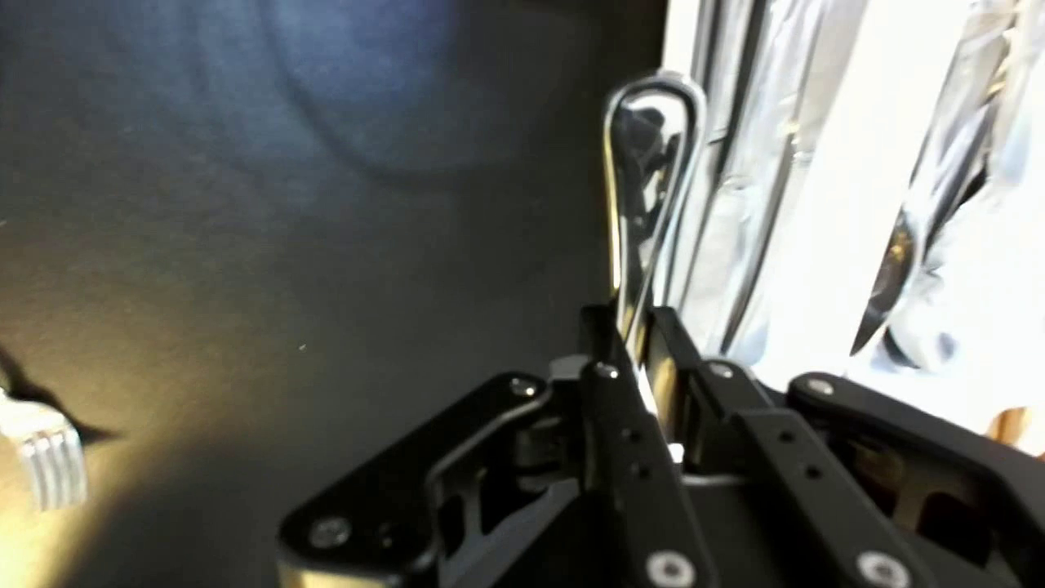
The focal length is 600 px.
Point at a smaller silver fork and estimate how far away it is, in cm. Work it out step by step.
Location: (37, 427)
Edge pixels: (19, 456), (74, 428)
Span in pixels = √((74 - 19)² + (456 - 428)²) = 62 px
Physical span ≈ 2.9 cm
Distance from the camera = focal length · physical span / span in pixels = 600 · 2.9 / 62 = 28.1 cm
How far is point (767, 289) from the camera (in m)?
0.29
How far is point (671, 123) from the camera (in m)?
0.14
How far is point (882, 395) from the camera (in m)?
0.12
